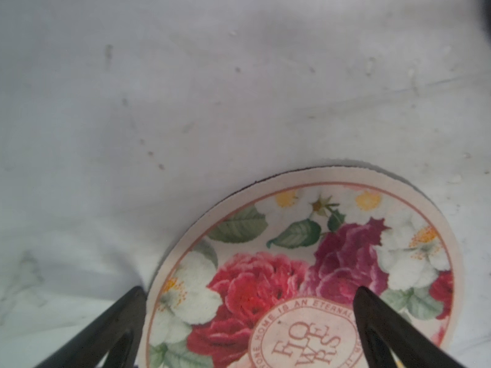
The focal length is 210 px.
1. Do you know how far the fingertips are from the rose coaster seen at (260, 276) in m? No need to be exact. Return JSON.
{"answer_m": 0.01}
